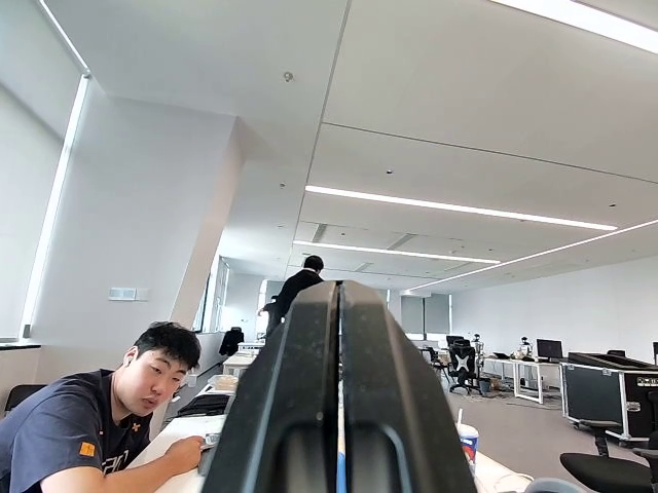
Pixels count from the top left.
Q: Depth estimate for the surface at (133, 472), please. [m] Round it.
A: 0.73
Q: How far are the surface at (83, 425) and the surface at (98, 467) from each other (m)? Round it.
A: 0.11
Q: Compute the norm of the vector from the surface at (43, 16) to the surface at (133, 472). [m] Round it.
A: 2.53
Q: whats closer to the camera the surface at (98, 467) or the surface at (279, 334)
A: surface at (279, 334)
